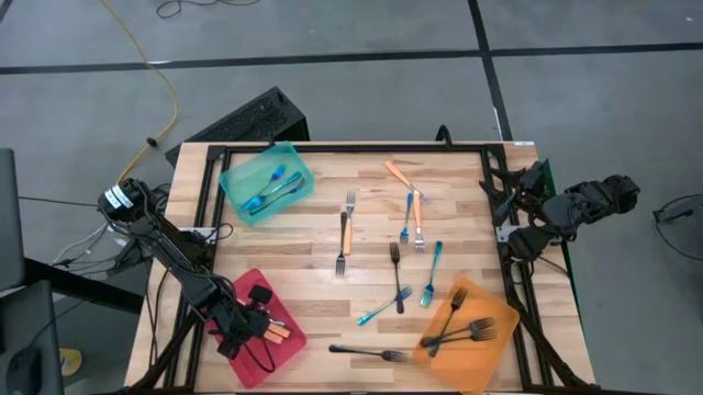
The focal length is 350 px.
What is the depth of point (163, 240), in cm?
68.3
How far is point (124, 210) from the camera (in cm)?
68.7
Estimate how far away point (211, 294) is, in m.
0.741
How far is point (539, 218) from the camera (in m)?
0.764
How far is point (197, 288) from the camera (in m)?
0.728
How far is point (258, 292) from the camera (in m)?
0.902
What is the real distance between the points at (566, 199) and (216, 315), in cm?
74.8
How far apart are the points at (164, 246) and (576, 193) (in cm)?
83.5
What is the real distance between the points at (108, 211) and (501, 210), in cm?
79.9
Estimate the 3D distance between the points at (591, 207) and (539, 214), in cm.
9.5
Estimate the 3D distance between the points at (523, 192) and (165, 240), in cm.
72.8
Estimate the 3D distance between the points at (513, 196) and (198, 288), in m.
0.710
